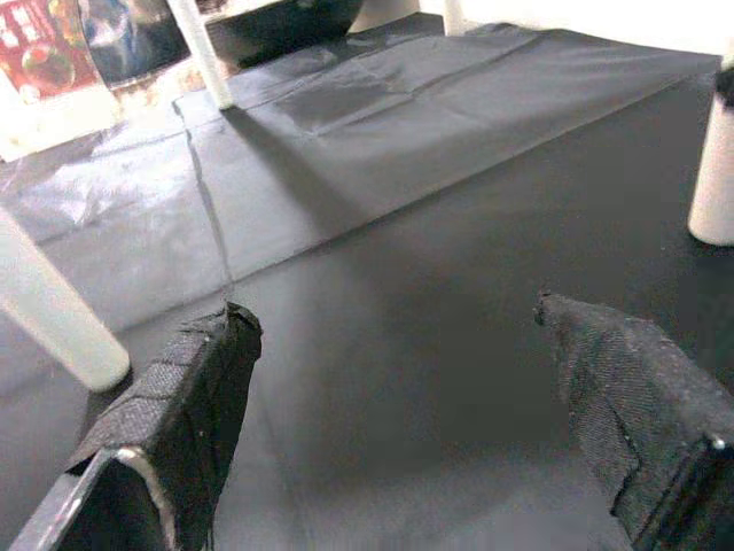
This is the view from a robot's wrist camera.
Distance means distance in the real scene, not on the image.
- How much is the distance from point 476,219 to point 624,57?
- 29.3 centimetres
- Does the camera see point 512,253 from a shorter distance than point 359,398?
- no
- What's the depth to point 414,175?
- 39.3 centimetres
- Range to point 590,45?
- 51.2 centimetres
- Point 476,219 and point 624,57: how much farther off is the second one?
- 14.2 centimetres
